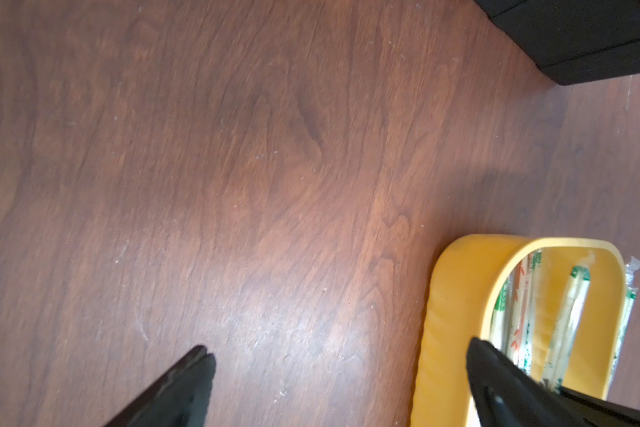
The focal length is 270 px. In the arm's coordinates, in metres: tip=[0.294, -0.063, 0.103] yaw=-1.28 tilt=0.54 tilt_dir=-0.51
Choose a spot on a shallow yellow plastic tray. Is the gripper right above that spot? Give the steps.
Shallow yellow plastic tray: at (476, 264)
Spot straight below the gripper: (290, 262)
Error right in the image ≈ 0.118 m
Error up in the image ≈ -0.004 m
Image right, in the arm's axes = (cos(yaw), sin(yaw)) = (cos(-1.28), sin(-1.28)) = (0.287, -0.958)
Image up, in the arm's axes = (-sin(yaw), cos(yaw)) = (0.958, 0.287)
Move = error right · image right + error up · image up = 0.118 · (0.287, -0.958) + (-0.004) · (0.958, 0.287) = (0.030, -0.114) m
Target = tip + move = (0.294, -0.063) + (0.030, -0.114) = (0.324, -0.177) m
Length of the move = √(0.030² + (-0.114)²) = 0.118 m
Lined up (within 0.02 m)? 0.118 ≥ 0.02, so no
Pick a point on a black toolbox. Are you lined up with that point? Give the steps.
Black toolbox: at (601, 14)
Spot straight below the gripper: (290, 262)
Error right in the image ≈ 0.187 m
Error up in the image ≈ 0.150 m
Image right, in the arm's axes = (cos(yaw), sin(yaw)) = (cos(-1.28), sin(-1.28)) = (0.287, -0.958)
Image up, in the arm's axes = (-sin(yaw), cos(yaw)) = (0.958, 0.287)
Move = error right · image right + error up · image up = 0.187 · (0.287, -0.958) + 0.150 · (0.958, 0.287) = (0.197, -0.136) m
Target = tip + move = (0.294, -0.063) + (0.197, -0.136) = (0.491, -0.199) m
Length of the move = √(0.197² + (-0.136)²) = 0.239 m
Lined up (within 0.02 m)? 0.239 ≥ 0.02, so no
